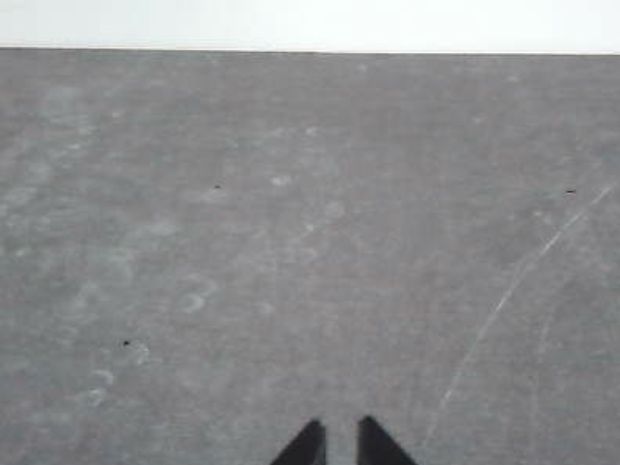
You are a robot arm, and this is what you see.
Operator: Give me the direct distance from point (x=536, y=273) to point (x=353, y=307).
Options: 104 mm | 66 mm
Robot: 104 mm
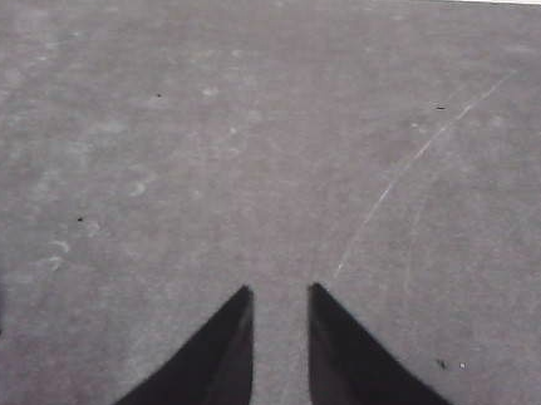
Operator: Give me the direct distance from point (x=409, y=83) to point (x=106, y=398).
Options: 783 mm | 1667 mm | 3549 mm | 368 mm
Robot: 368 mm
